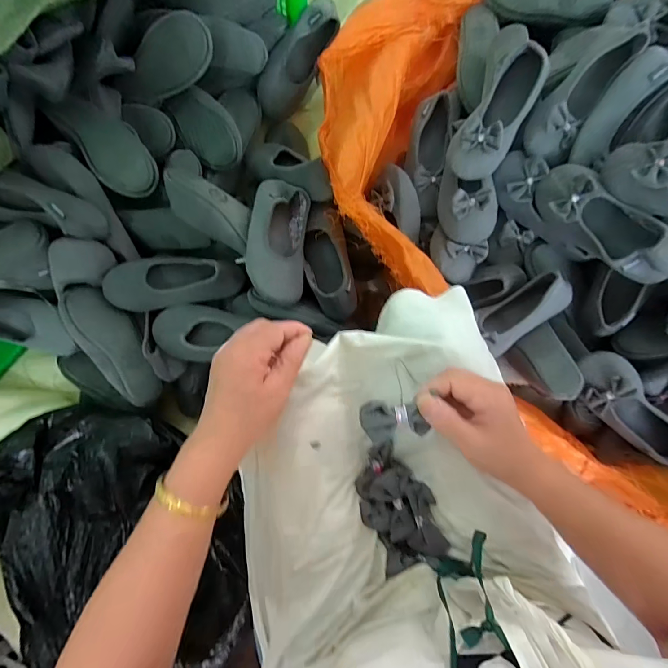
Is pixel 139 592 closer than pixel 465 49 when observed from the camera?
Yes

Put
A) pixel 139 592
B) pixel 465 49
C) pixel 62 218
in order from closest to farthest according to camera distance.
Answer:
pixel 139 592, pixel 62 218, pixel 465 49

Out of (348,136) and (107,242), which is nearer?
(348,136)

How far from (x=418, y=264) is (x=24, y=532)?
0.72 metres

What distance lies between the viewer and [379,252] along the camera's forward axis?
0.59 meters

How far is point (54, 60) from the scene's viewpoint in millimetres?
600

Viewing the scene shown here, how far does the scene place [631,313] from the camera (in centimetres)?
61.8

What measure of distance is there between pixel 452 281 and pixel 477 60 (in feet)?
1.56

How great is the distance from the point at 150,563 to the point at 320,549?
15.9 centimetres

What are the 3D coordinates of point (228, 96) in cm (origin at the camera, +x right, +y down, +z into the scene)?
(-21.5, -48.8, 74.5)

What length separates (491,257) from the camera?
691mm

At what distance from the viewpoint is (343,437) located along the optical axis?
0.40m

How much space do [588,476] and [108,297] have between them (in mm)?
858

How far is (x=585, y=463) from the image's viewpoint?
55.6 cm

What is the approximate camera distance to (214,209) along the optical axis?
23.80 inches

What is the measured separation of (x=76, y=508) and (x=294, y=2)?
3.363ft

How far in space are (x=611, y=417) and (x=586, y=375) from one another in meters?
0.08

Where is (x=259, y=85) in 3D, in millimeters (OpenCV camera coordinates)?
(-154, -521, 757)

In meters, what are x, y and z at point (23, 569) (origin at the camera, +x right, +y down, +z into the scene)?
(-0.446, 0.338, 0.532)

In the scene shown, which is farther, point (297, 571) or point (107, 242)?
point (107, 242)

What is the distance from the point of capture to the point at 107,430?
24.86 inches

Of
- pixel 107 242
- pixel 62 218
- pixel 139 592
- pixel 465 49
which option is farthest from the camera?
pixel 465 49

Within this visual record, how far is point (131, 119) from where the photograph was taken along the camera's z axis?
706 mm
